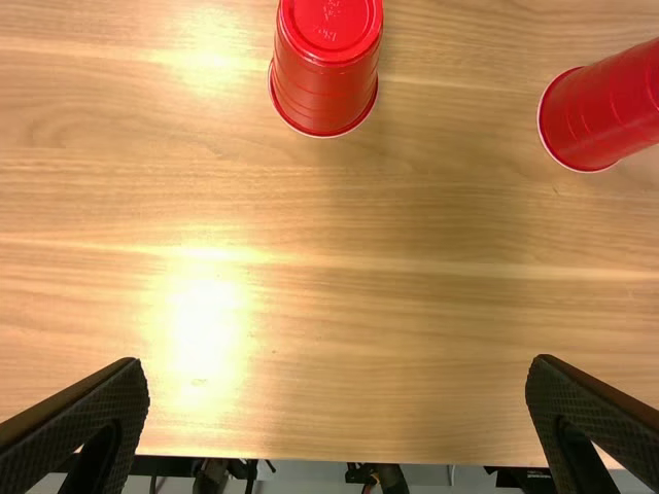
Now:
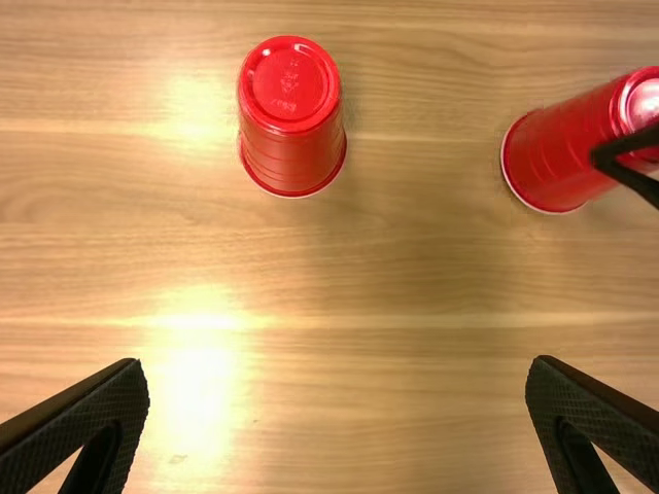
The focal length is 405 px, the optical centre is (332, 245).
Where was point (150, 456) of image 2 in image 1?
[172, 378]
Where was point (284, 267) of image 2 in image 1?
[308, 206]
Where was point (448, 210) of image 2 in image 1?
[474, 159]
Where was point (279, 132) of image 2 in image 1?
[316, 61]
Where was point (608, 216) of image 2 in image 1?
[635, 176]
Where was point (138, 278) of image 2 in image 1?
[165, 208]
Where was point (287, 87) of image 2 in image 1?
[329, 15]
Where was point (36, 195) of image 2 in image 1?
[66, 120]
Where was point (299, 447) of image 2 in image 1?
[313, 378]
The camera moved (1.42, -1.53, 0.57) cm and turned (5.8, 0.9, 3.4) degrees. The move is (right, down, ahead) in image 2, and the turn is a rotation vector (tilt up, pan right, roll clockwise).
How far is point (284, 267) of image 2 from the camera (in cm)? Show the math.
Match in image 1: (308, 206)
Lens distortion: small
Without the rotation = (308, 206) rotated by (-5.8, -0.9, -3.4) degrees = (301, 249)
Disparity in y = 249 - 267 = -18 px
Pixels from centre = 249 - 245 = 4 px
Depth = (focal length * move down - pixels from centre * move ahead) / disparity = (405 * (-1.53) - 4 * 0.57) / (-18) = (-619.65 - 2.28) / (-18) = -621.93 / (-18) = 34.6 cm
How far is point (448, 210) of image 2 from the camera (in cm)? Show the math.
Match in image 1: (474, 159)
Lens distortion: small
Without the rotation = (474, 159) rotated by (-5.8, -0.9, -3.4) degrees = (461, 194)
Disparity in y = 194 - 210 = -16 px
Pixels from centre = 194 - 245 = -51 px
Depth = (focal length * move down - pixels from centre * move ahead) / disparity = (405 * (-1.53) - (-51) * 0.57) / (-16) = (-619.65 - (-29.07)) / (-16) = -590.58 / (-16) = 36.9 cm
